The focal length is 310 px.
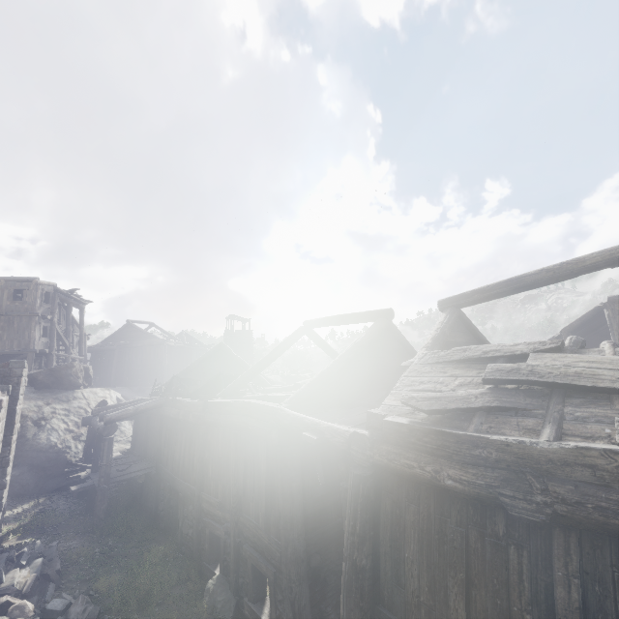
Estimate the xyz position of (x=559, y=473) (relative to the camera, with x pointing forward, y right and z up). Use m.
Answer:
(3.52, 2.85, -1.87)

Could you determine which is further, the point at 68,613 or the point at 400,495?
the point at 68,613

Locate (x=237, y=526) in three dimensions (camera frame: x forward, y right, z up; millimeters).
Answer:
(8375, -1950, -5876)

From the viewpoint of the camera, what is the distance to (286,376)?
35875mm

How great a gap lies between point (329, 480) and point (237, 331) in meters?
37.5

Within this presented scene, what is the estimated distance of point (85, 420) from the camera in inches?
695

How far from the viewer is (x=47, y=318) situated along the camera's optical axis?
24844mm

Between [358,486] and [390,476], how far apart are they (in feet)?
1.91

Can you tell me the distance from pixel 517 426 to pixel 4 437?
16.2m

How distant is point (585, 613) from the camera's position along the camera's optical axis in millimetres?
3221

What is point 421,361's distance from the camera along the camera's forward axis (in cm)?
686

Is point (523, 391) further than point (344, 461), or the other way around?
point (344, 461)

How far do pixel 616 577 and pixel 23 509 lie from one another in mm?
20674

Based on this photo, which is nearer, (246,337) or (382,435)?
(382,435)

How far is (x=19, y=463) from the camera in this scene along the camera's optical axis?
16.0 meters

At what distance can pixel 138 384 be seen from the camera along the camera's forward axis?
35062 mm

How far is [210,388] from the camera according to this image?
44.4 feet

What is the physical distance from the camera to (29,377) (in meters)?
19.2

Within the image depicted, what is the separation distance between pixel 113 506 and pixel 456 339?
16.3 m

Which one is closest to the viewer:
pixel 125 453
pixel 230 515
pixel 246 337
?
pixel 230 515

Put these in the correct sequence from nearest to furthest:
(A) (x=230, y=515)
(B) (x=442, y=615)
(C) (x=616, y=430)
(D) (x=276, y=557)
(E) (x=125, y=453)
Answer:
1. (C) (x=616, y=430)
2. (B) (x=442, y=615)
3. (D) (x=276, y=557)
4. (A) (x=230, y=515)
5. (E) (x=125, y=453)

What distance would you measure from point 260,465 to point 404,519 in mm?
4234

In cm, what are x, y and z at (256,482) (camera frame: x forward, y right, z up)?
(802, -137, -447)
